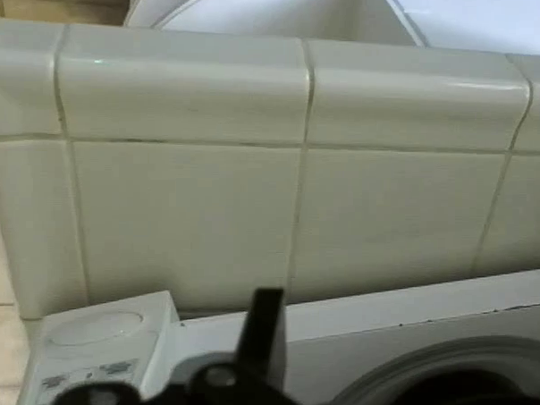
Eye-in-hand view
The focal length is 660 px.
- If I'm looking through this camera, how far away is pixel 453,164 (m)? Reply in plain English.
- 0.473 m.
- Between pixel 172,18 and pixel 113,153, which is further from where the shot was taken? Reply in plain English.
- Pixel 172,18 is more distant.
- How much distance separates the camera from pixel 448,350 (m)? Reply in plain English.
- The camera is 0.503 m from pixel 448,350.
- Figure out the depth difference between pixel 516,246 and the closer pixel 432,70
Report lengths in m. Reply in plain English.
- Estimated 0.079 m.
